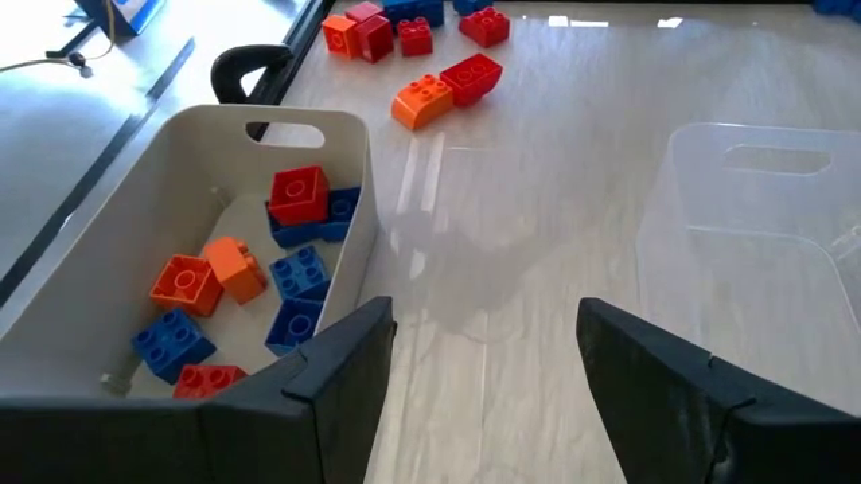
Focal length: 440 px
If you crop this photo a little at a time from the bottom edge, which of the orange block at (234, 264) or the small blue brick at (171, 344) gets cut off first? the small blue brick
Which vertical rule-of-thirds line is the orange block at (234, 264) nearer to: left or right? left
